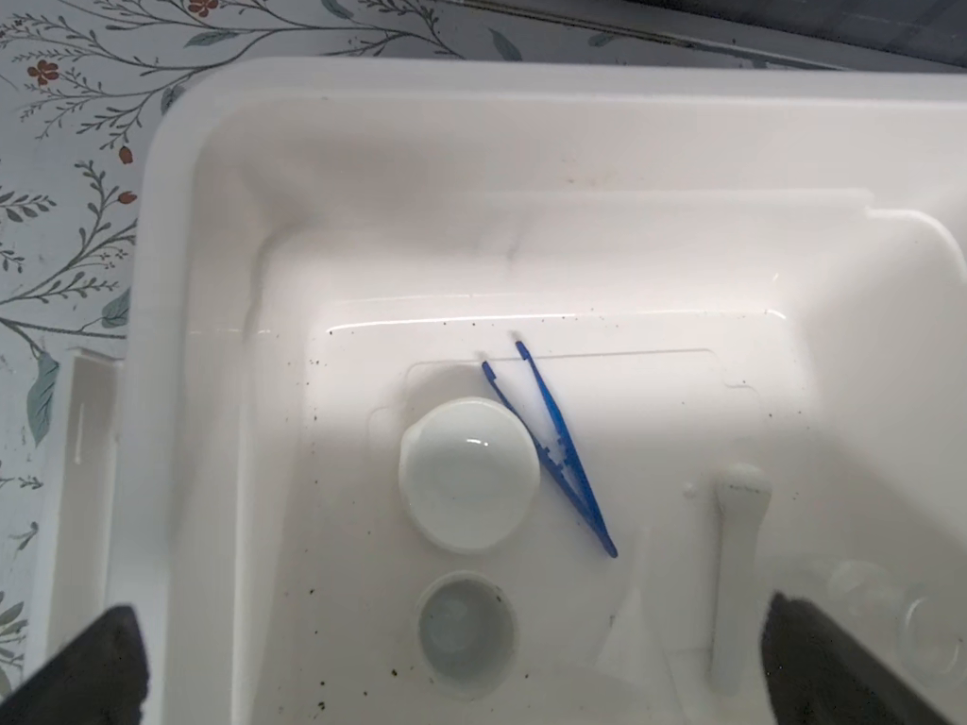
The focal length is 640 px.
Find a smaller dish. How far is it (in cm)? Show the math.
Position in the image: (466, 675)
Opposite edges: (417, 635), (516, 635)
Apparent span = 516 - 417 = 99 px
Physical span ~ 4.1 cm
Distance = focal length * physical span / apparent span = 640 * 4.1 / 99 = 26.5 cm
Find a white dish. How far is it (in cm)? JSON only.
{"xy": [466, 475], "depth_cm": 29.6}
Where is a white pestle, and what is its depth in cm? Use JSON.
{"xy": [735, 583], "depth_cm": 31.8}
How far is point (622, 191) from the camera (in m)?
0.24
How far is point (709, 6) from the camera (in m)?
0.45
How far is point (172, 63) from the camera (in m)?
0.36
